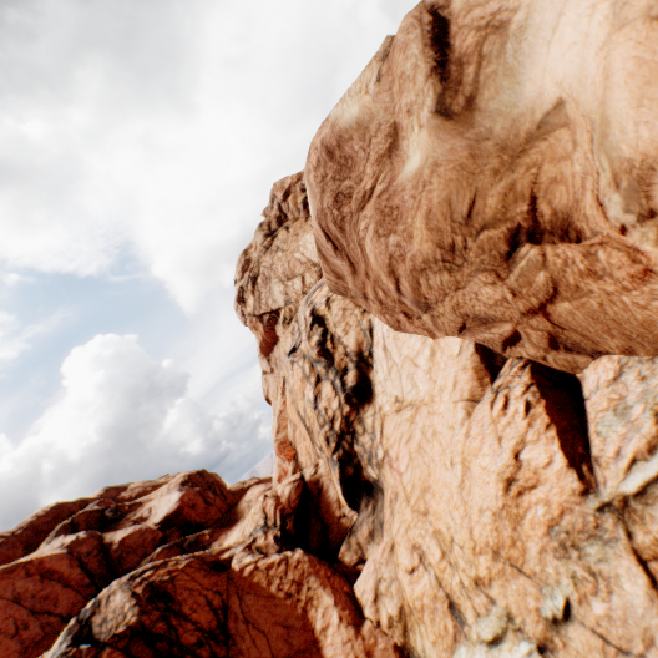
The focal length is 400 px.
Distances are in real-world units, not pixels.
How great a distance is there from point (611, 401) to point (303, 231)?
27975 millimetres

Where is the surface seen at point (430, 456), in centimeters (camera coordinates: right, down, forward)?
(256, 318, 1018)

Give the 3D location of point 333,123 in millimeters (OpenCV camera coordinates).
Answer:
(139, -6432, 12157)

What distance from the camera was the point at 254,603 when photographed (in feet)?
36.2

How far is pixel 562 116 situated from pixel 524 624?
8.41 metres

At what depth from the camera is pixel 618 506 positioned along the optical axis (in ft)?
19.2

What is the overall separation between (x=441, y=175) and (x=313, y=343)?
30.2 ft

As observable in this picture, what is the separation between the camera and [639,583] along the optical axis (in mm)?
5496

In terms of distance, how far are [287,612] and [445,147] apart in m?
12.0

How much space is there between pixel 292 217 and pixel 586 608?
1445 inches

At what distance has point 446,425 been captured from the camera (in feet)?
31.3

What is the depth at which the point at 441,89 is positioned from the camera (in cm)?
810

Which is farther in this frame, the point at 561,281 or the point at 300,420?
the point at 300,420

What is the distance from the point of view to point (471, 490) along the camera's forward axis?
8.17 metres

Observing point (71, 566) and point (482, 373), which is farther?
point (71, 566)

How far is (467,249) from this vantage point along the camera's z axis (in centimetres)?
827

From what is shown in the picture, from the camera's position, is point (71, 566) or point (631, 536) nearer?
point (631, 536)

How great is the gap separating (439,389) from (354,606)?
5899 millimetres

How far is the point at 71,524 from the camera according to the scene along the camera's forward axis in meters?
50.4

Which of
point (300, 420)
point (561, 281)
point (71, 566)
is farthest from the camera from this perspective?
point (71, 566)

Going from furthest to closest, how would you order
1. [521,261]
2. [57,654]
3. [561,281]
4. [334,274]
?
[334,274] > [57,654] > [521,261] > [561,281]

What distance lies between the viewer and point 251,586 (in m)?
11.5

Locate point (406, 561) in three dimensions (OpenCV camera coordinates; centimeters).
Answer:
(185, 548, 973)
